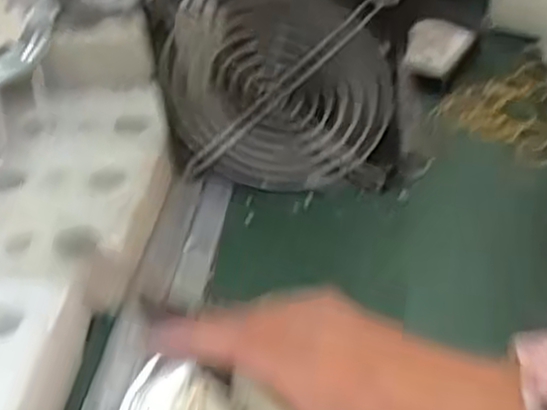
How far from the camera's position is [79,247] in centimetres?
45.7

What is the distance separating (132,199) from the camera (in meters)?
0.488

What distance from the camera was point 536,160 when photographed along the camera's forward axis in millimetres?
519

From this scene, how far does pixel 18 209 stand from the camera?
0.503 m

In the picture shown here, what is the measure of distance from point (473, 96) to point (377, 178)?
0.412 ft

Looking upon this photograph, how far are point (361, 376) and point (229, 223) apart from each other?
223 millimetres

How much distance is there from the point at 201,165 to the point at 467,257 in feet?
0.602

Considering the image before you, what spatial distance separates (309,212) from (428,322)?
10.5cm

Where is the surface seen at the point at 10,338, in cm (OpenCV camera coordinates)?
(-13.3, 6.8, 40.5)

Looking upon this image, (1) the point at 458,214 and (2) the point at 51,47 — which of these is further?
(2) the point at 51,47

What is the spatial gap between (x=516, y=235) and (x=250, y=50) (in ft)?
0.629

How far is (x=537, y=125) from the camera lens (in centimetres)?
53.7

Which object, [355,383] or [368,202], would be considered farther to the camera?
[368,202]

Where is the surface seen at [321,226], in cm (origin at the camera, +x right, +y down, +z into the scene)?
(3.1, 1.4, 49.9)

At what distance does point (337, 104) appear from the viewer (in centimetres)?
47.1

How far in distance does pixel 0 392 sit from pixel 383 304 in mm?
219

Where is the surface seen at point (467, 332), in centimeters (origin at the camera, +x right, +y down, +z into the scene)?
(11.5, 7.6, 45.8)

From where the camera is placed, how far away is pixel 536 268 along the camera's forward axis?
44.2cm

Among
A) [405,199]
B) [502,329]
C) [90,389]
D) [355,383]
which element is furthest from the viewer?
[405,199]

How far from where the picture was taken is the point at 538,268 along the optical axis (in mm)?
441

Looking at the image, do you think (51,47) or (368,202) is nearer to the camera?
(368,202)

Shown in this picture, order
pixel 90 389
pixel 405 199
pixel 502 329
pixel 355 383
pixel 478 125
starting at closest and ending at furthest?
pixel 355 383
pixel 90 389
pixel 502 329
pixel 405 199
pixel 478 125

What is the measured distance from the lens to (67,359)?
39.7 cm
